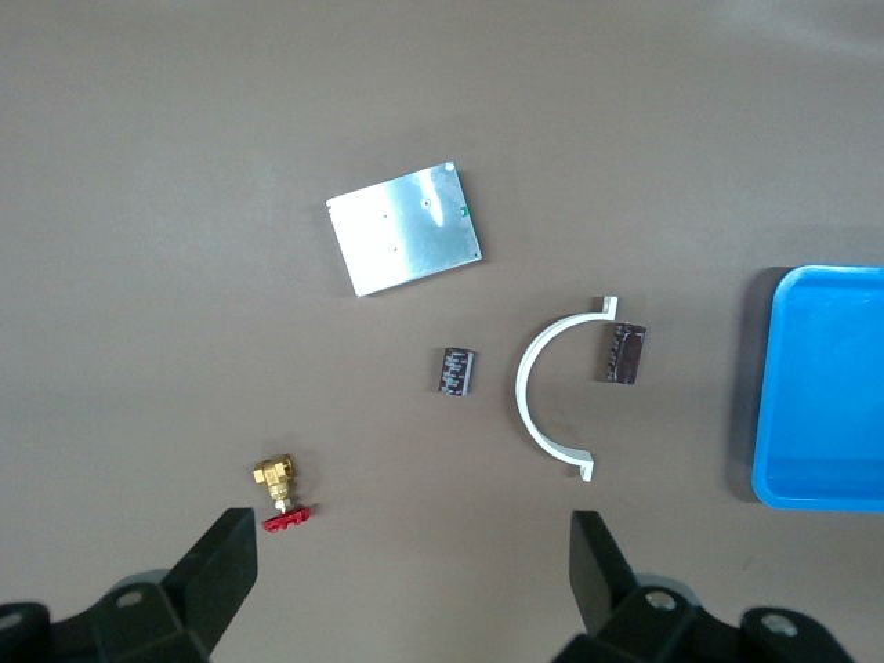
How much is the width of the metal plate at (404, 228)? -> 0.128 meters
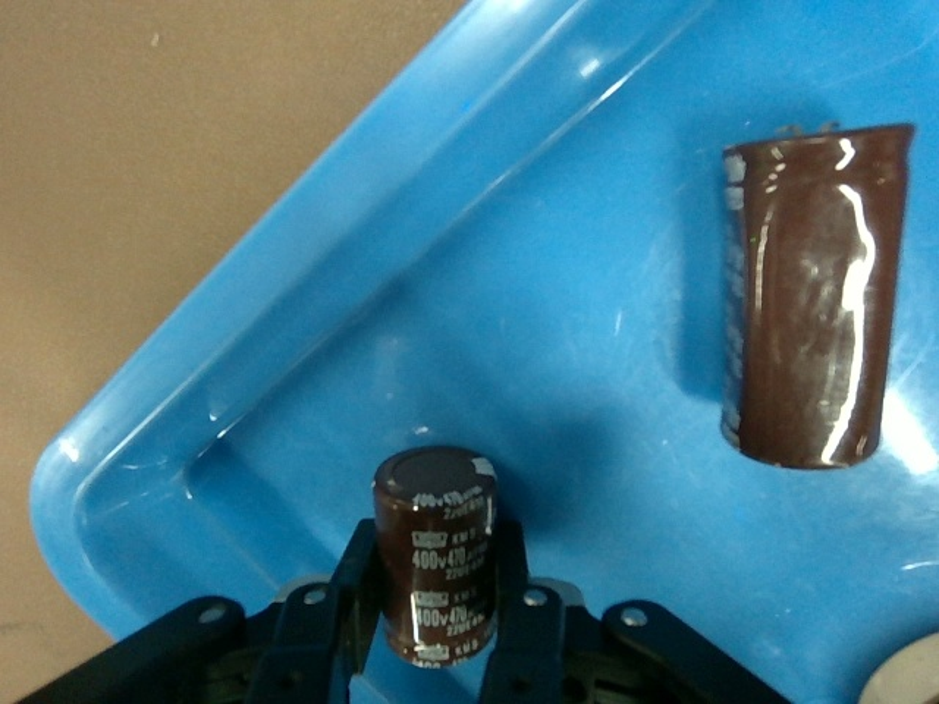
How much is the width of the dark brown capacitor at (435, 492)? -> 0.026 meters
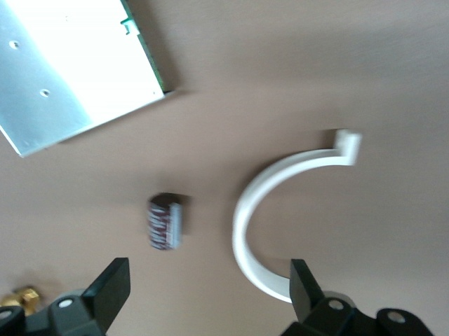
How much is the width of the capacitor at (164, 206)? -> 0.029 meters
